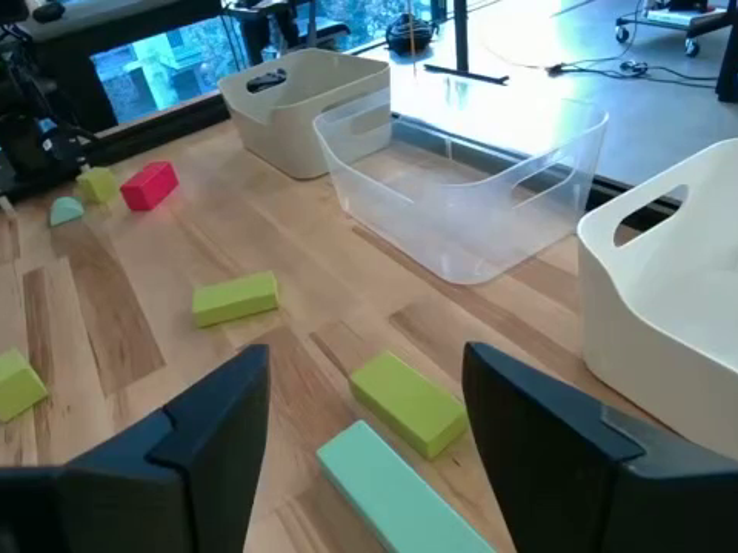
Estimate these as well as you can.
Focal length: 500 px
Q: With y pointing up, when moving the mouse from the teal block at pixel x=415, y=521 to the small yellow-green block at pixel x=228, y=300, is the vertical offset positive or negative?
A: Positive.
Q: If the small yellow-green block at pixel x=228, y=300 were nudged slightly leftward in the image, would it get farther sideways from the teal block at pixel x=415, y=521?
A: Yes.
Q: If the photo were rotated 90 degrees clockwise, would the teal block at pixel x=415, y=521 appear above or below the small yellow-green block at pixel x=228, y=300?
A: Below.
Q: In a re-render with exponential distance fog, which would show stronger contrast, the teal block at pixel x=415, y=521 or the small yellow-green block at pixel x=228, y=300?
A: The teal block.
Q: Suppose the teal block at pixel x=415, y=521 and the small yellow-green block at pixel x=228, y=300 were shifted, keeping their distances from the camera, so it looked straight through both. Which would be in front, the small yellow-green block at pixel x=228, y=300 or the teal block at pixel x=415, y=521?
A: The teal block.
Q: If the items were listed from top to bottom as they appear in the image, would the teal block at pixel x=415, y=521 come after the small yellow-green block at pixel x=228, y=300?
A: Yes.
